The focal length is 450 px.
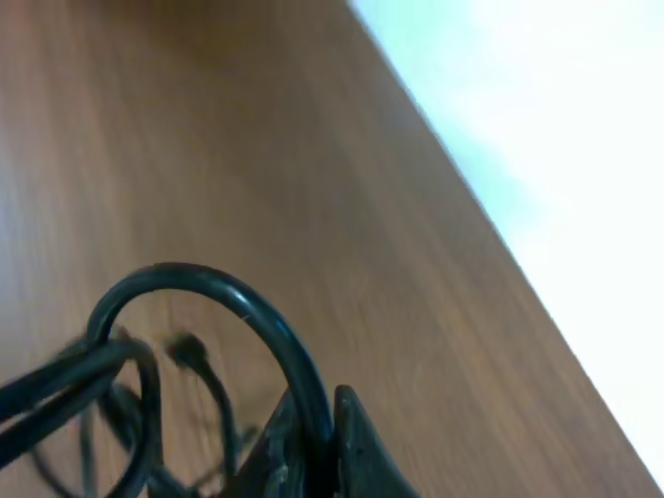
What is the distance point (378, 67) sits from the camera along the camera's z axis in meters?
0.688

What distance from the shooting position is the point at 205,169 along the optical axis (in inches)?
20.39

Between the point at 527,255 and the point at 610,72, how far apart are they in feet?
0.723

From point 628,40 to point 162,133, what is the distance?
483 millimetres

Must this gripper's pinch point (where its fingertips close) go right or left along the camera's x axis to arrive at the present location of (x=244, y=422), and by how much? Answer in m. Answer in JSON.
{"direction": "left", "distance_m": 0.077}

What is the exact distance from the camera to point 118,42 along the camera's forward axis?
1.892 ft

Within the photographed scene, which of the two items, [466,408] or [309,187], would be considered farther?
[309,187]

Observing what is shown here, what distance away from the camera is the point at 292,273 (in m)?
0.483

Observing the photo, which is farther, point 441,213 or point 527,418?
point 441,213

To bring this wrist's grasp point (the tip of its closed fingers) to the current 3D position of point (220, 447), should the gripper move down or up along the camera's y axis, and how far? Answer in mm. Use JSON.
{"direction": "down", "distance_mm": 137}

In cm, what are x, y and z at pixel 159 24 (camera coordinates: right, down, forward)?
(-23.7, -31.0, 61.1)

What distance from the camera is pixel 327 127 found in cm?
60.0

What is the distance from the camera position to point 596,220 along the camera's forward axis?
0.463 metres

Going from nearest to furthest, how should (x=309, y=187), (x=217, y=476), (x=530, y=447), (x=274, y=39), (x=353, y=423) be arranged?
(x=353, y=423), (x=217, y=476), (x=530, y=447), (x=309, y=187), (x=274, y=39)

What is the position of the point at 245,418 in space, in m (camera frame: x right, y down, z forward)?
(-0.078, 0.152, 0.402)

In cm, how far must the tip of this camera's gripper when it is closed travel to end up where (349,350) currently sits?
37.0

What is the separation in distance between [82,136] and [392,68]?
44.9 cm

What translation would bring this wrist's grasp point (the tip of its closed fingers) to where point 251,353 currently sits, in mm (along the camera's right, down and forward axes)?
(-76, 66, 336)

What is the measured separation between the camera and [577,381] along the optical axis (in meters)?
0.510

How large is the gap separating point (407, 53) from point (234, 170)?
12.67 inches

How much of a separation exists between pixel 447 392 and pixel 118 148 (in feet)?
1.463

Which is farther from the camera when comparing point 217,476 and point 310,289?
point 310,289

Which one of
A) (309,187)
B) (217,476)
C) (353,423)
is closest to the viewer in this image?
(353,423)

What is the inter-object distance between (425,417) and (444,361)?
0.064 metres

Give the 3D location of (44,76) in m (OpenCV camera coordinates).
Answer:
(-0.339, -0.204, 0.521)

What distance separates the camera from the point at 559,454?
0.463 metres

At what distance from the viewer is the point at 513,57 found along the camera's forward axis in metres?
0.502
